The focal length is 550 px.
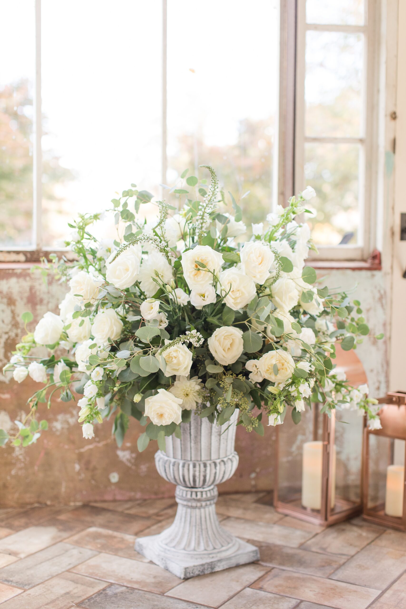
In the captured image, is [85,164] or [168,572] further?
[85,164]

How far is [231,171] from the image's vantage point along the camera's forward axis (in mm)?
3400

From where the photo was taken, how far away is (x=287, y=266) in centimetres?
129

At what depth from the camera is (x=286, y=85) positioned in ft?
6.91

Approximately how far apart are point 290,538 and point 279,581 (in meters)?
0.29

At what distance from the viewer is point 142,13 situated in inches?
81.7

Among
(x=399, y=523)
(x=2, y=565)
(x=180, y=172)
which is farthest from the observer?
(x=180, y=172)

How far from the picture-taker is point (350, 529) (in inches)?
70.9

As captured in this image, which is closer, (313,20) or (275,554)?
(275,554)

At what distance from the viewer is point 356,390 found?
1479 mm

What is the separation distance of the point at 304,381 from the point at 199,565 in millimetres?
609

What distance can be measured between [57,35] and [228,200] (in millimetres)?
918

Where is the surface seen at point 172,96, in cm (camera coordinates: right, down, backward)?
(-12, -81, -213)

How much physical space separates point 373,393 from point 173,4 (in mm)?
1688

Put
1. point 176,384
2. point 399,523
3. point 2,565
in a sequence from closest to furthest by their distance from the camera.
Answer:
point 176,384, point 2,565, point 399,523

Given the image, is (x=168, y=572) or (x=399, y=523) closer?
(x=168, y=572)

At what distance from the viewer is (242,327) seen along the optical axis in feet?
4.37

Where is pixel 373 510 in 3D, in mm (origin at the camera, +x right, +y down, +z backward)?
(585, 710, -1885)

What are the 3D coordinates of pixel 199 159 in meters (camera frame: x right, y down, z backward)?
(-0.02, -0.75, -2.82)

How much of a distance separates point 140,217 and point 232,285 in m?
1.47

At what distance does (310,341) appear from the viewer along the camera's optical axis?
134 centimetres

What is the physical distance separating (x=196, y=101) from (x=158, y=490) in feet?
5.08

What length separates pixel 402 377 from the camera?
2.14 m
